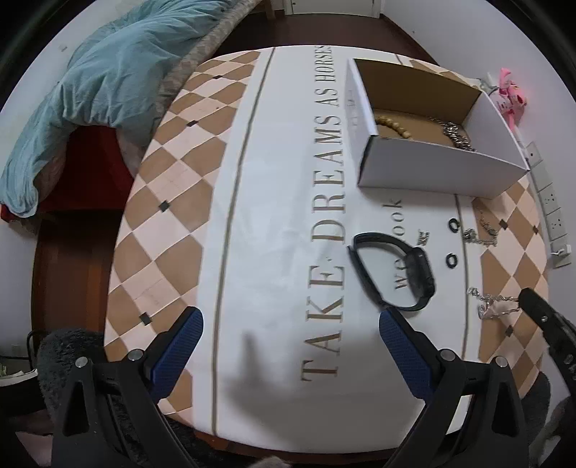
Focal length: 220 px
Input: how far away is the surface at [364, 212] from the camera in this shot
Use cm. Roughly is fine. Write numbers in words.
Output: eighteen centimetres
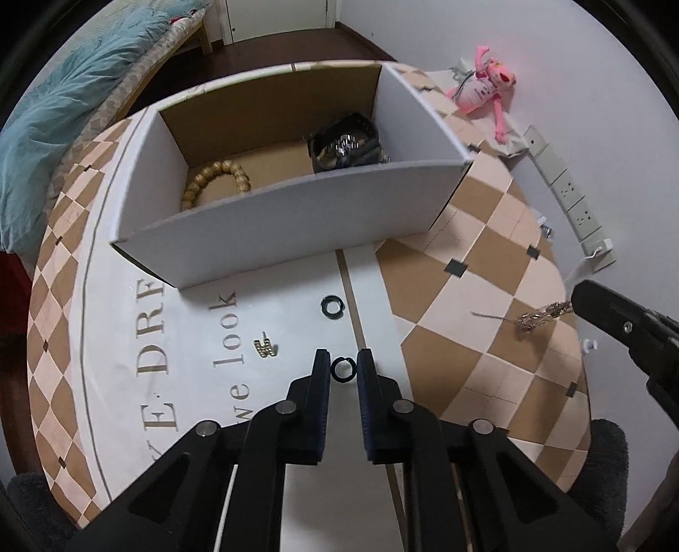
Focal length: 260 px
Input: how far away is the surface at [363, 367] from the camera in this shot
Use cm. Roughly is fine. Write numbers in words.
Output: ten centimetres
